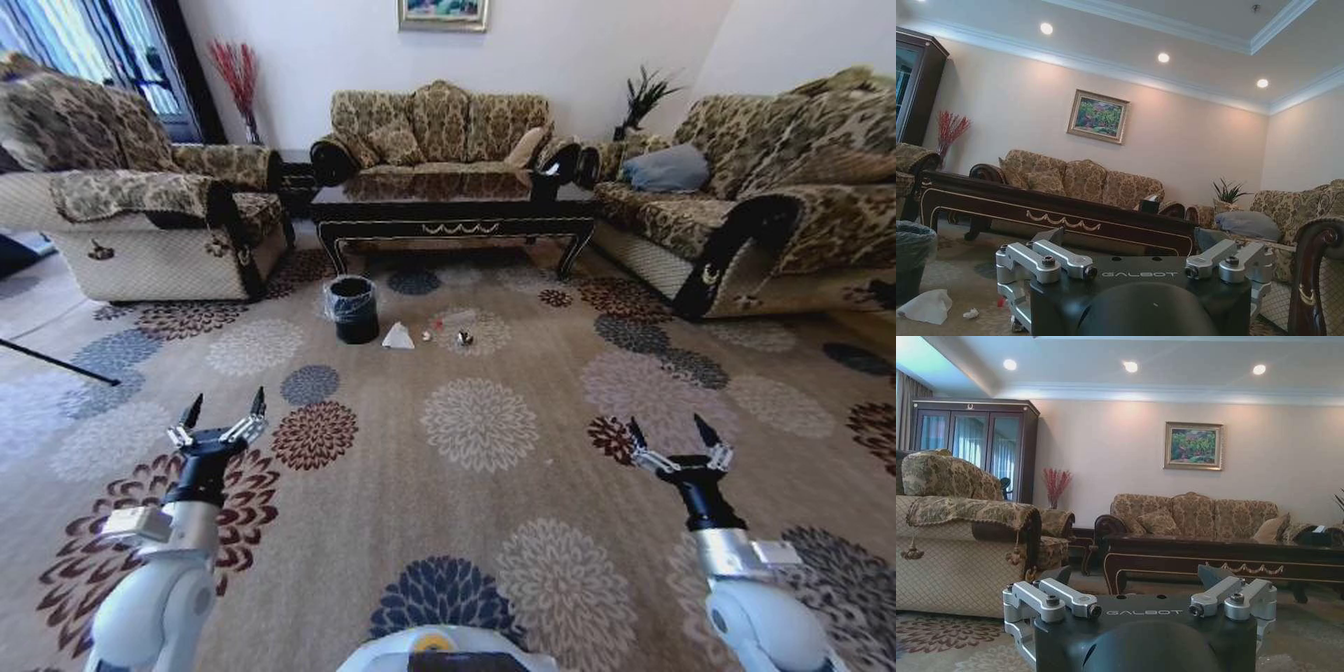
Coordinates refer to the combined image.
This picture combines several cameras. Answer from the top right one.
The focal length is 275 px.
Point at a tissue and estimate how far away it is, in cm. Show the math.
Position in the image: (926, 305)
Endpoints: (924, 291), (924, 321)
Size in pixels = 321 − 291 = 30 px
Physical size ≈ 10.7 cm
Depth = focal length × physical size / size in pixels = 275 × 10.7 / 30 = 98.1 cm
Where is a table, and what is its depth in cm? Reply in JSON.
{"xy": [1057, 218], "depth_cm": 157.9}
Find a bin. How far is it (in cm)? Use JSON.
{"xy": [912, 259], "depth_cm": 95.2}
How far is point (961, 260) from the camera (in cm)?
157.8
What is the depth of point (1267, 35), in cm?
271.8
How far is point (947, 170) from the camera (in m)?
3.233
